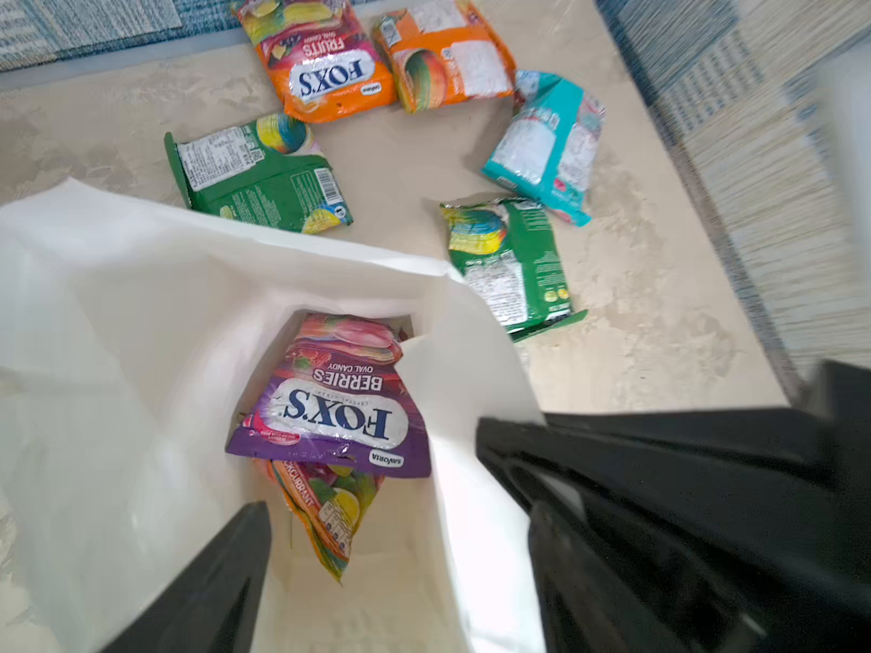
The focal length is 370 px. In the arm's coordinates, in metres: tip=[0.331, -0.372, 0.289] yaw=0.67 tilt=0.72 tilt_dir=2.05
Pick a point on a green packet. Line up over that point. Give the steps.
Green packet: pixel (254, 173)
Spot straight below the gripper: (345, 442)
Offset right in the picture ≈ -0.095 m
Offset up in the picture ≈ 0.239 m
Picture right, in the arm's axes = (cos(yaw), sin(yaw)) = (cos(0.67), sin(0.67)) = (0.784, 0.621)
Picture up, in the arm's axes = (-sin(yaw), cos(yaw)) = (-0.621, 0.784)
Move = offset right × picture right + offset up × picture up = -0.095 × (0.784, 0.621) + 0.239 × (-0.621, 0.784) = (-0.223, 0.128) m
Target = tip + move = (0.331, -0.372) + (-0.223, 0.128) = (0.108, -0.244) m
Distance to move = √((-0.223)² + 0.128²) = 0.257 m
Lined up to begin with (within 0.02 m)? 0.257 ≥ 0.02, so no
